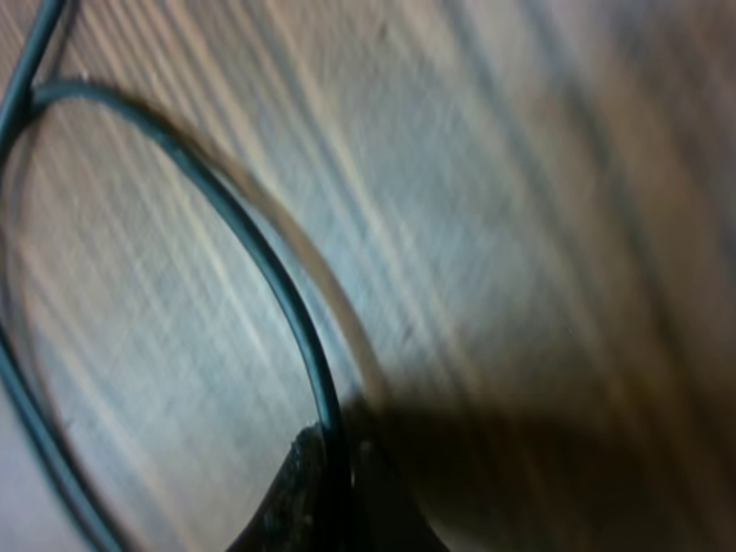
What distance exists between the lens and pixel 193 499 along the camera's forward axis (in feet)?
0.412

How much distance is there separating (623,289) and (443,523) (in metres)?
0.054

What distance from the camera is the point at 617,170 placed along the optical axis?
2.70 inches

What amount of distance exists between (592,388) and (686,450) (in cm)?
1.5

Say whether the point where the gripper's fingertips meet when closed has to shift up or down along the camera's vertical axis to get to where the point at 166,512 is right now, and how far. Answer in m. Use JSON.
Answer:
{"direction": "down", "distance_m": 0.030}

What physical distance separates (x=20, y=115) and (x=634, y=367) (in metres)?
0.144

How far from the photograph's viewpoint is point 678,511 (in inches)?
2.96

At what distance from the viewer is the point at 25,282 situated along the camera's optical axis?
13.8 cm

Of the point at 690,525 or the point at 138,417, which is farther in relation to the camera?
the point at 138,417

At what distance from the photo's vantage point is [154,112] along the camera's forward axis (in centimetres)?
10.2

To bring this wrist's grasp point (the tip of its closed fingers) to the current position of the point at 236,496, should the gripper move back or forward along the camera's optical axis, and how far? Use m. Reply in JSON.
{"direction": "forward", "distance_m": 0.023}

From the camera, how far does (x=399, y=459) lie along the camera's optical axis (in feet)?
0.312

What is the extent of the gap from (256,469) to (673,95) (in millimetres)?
105

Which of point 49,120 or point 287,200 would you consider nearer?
point 287,200

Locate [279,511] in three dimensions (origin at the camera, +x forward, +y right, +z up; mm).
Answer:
(63, -11, -30)

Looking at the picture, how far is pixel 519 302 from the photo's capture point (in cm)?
7.8

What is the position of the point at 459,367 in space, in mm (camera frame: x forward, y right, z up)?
(85, 15, -15)

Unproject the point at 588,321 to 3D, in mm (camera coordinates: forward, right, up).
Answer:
(75, 33, -7)

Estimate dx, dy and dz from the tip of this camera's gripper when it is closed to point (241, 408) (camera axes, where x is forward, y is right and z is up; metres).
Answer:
(0.016, -0.025, 0.005)

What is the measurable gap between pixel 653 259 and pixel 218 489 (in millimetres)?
107

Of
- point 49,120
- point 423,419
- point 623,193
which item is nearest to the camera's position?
point 623,193

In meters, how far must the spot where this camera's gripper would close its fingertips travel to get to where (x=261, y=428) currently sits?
0.025

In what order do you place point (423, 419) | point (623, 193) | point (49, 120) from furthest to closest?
point (49, 120), point (423, 419), point (623, 193)

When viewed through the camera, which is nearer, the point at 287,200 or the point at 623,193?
the point at 623,193

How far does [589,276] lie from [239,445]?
0.083 meters

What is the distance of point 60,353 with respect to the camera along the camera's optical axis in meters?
0.138

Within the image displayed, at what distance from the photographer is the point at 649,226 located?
68 mm
